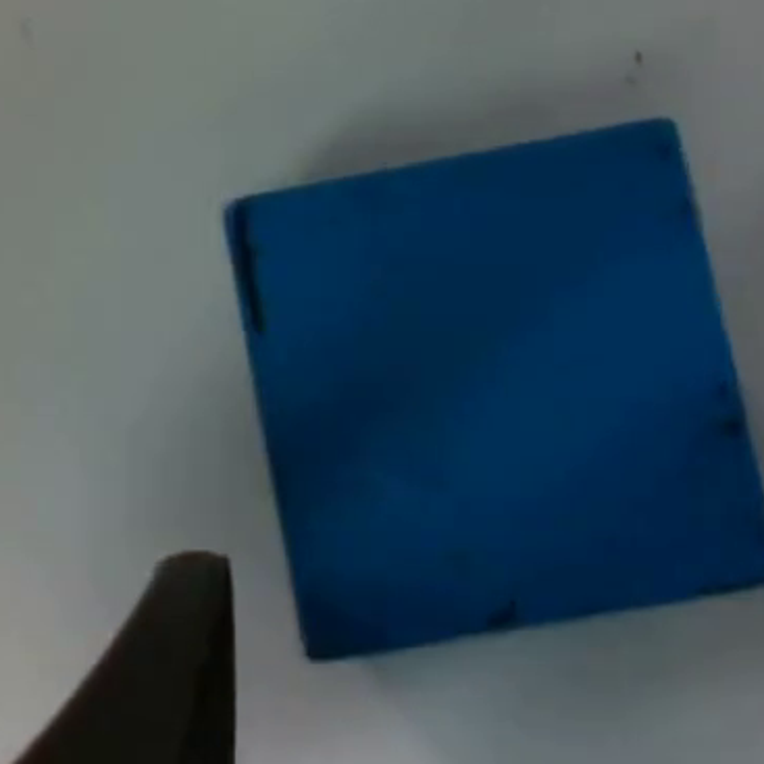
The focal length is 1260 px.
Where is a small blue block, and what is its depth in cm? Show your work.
Location: (502, 411)
Edges: (457, 157), (545, 621)
Size in pixels = sqrt((545 - 457)**2 + (621 - 157)**2) = 472 px
Real size ~ 5.1 cm
Depth = focal length * real size / size in pixels = 1260 * 5.1 / 472 = 13.6 cm
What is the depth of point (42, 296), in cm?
18.9
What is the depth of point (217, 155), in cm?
19.1
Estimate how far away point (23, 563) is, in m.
0.18
